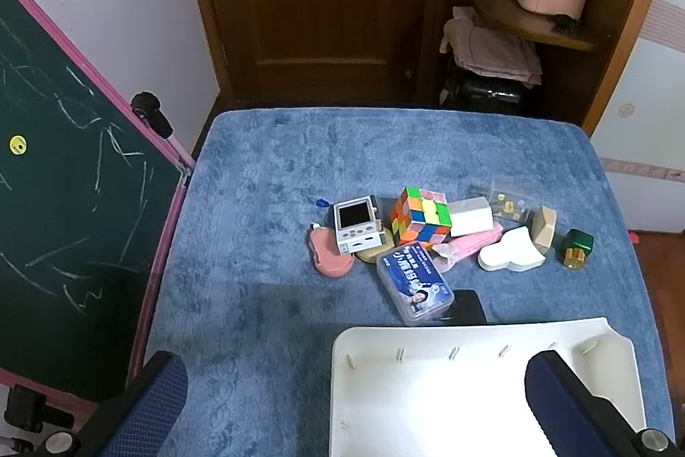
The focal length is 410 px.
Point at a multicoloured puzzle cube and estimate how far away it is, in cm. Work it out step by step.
Position in the image: (418, 215)
Opposite edges: (419, 241), (423, 189)
Size in pixels = √((423 − 419)² + (241 − 189)²) = 52 px
Actual size ≈ 6.0 cm
Distance from the camera = focal length × actual size / size in pixels = 410 × 6.0 / 52 = 47.3 cm
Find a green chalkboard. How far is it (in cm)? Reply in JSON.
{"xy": [78, 198], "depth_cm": 49.2}
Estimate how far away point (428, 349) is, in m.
0.391
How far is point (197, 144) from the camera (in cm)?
141.3
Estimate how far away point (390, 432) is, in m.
0.373
